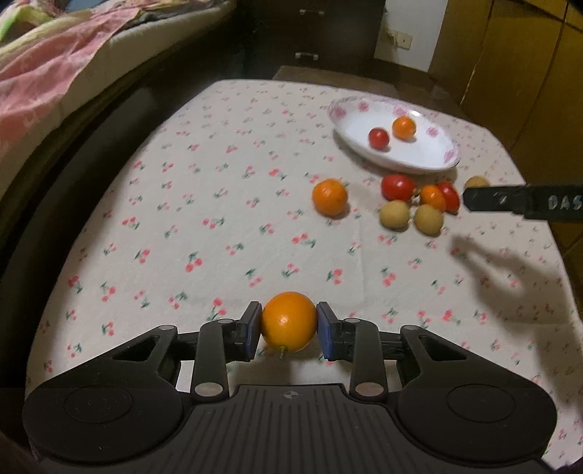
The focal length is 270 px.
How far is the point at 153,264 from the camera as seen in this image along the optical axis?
0.676 feet

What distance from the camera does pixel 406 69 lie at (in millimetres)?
1247

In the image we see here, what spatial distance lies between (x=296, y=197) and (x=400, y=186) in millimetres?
108

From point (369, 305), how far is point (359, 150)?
0.181m

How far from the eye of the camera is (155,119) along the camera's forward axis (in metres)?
0.386

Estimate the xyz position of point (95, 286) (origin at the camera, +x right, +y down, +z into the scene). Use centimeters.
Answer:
(-16.5, 3.4, 18.5)

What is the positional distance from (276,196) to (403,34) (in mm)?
1542

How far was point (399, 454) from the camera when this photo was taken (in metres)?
0.038

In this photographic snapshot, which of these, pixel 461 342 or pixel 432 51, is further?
pixel 432 51

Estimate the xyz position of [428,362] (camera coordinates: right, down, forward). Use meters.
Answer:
(0.041, 0.034, 0.068)

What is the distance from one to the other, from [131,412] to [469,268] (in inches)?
11.42

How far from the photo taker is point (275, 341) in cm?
13.6

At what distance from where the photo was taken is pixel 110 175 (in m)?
0.278

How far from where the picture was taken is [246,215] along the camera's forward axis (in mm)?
248

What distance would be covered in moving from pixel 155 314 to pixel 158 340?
11.1 cm

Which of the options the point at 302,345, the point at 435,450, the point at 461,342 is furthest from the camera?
the point at 461,342

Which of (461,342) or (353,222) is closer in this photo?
(461,342)

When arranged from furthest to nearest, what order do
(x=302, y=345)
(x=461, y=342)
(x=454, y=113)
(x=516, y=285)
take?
1. (x=454, y=113)
2. (x=516, y=285)
3. (x=461, y=342)
4. (x=302, y=345)

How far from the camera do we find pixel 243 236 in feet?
0.765

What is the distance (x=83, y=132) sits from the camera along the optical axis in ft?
0.739

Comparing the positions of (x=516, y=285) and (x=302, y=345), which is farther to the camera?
(x=516, y=285)

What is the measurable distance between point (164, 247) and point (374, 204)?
20.9 cm

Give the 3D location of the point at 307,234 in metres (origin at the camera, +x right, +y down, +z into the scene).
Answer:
(0.015, -0.010, 0.242)
